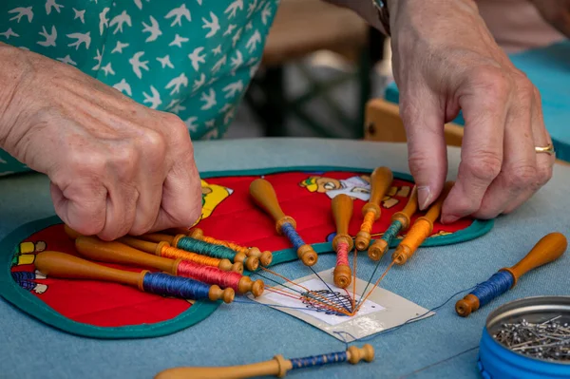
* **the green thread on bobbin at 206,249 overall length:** 3.4 cm.
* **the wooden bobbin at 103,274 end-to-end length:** 11.0 cm.
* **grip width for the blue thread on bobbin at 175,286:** 1.0 cm.
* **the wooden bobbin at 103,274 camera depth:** 58.2 cm.
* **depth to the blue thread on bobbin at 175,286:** 56.5 cm.
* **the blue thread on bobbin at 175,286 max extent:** 3.5 cm.
